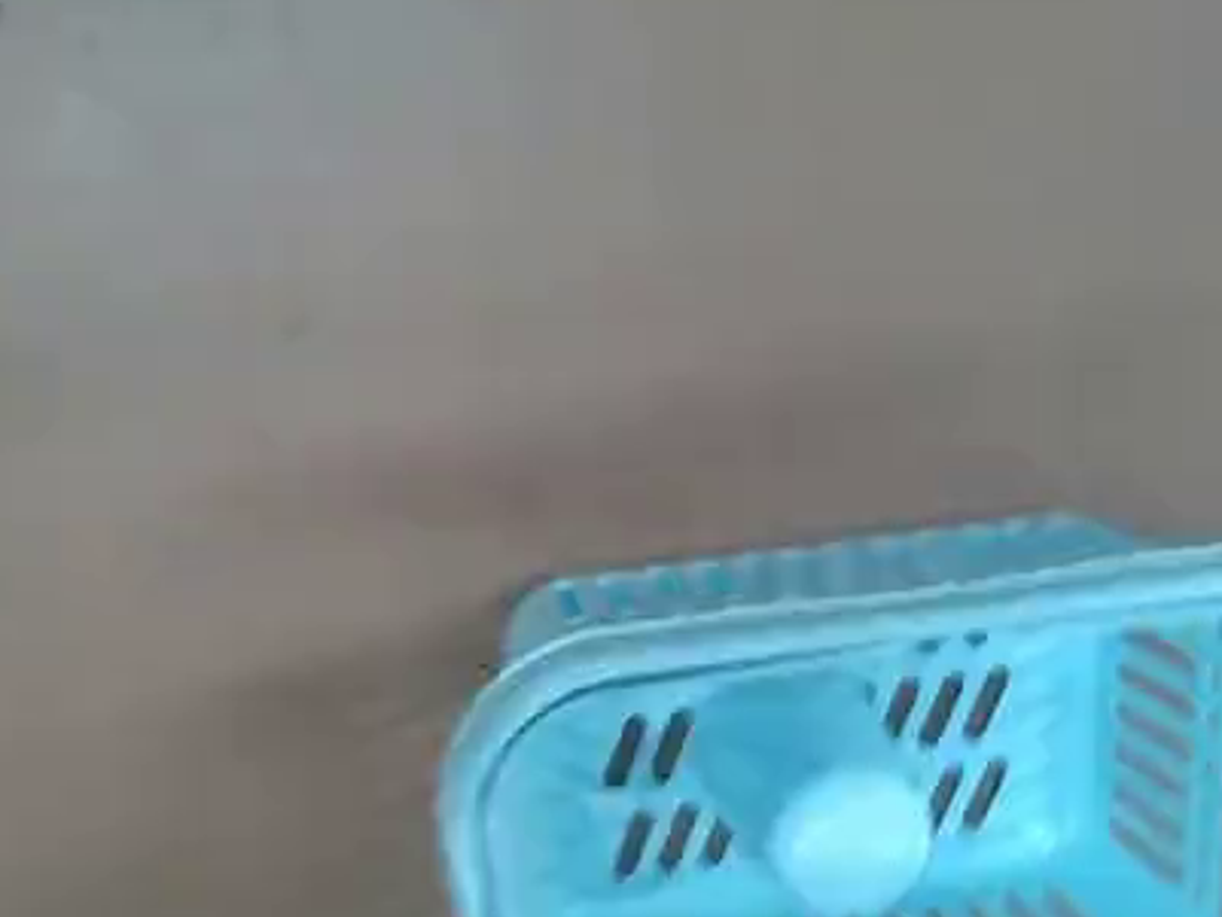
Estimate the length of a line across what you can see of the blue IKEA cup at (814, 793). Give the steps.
Real size ≈ 6.3 cm
Endpoints: (738, 837), (894, 748)
Size in the image = √((894 - 738)² + (837 - 748)²) = 180 px
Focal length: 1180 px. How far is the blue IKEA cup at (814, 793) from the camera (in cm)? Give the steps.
Distance from the camera = focal length · real size / size in the image = 1180 · 6.3 / 180 = 41.3 cm
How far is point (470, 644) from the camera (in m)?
0.454
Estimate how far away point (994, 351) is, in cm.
43.0
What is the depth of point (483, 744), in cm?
30.4
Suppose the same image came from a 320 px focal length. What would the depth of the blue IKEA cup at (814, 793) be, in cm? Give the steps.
Distance from the camera = focal length · real size / size in the image = 320 · 6.3 / 180 = 11.2 cm
